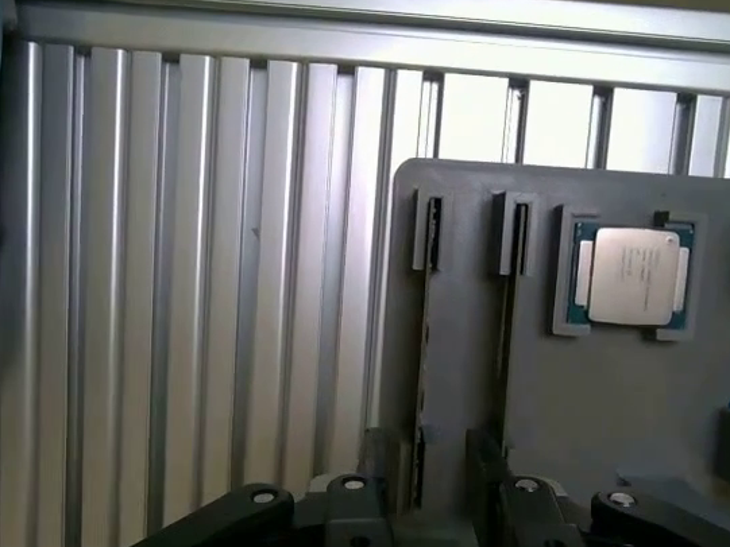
(1) please estimate depth for the ram near column 423, row 355
Solution: 220 millimeters
(2) What distance is there between the flat grey plastic holder near column 466, row 410 and the ram near column 423, row 355?
Solution: 45 millimeters
(3) How far does the flat grey plastic holder near column 466, row 410 lie from the point of view of this shot?
Solution: 245 millimeters
(4) how far away is pixel column 247, row 103 from the camera in this shot
Solution: 251 millimeters
(5) What's the straight distance from pixel column 521, row 249 over to the square silver processor chip near column 625, row 276?
Solution: 50 millimeters
(6) how far away is pixel column 263, row 353 from the camera in this shot
Solution: 254 millimeters
